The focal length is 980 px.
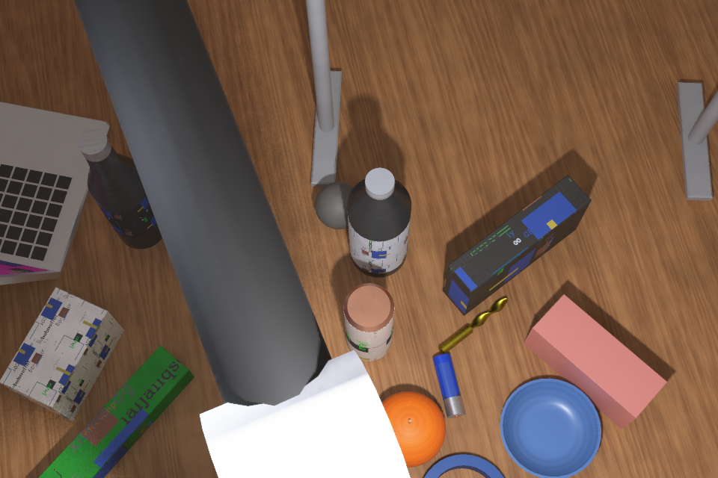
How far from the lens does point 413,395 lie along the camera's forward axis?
105.8 cm

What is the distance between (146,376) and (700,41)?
0.818 meters

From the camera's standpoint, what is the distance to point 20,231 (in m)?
1.184

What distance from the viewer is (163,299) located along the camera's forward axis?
1.165 metres

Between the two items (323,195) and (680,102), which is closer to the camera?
(323,195)

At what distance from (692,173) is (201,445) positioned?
67.1cm

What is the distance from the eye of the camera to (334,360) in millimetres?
581

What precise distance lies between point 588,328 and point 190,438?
1.510ft

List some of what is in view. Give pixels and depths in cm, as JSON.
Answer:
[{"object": "bottle", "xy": [378, 223], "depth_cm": 102.9}]

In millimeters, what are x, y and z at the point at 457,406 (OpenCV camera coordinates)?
(109, 187, 1094)

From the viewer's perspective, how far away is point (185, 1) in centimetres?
64.5

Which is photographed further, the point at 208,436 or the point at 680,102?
the point at 680,102

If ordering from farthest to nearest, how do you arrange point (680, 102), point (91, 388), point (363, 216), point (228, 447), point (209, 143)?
1. point (680, 102)
2. point (91, 388)
3. point (363, 216)
4. point (209, 143)
5. point (228, 447)

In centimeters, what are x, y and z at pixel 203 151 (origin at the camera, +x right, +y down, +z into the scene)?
(-9.4, -5.3, 59.3)

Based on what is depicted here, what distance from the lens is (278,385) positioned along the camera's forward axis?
0.559 meters

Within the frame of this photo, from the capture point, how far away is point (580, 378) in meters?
1.082

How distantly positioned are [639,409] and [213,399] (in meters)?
0.470

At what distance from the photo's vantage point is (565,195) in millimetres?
1107
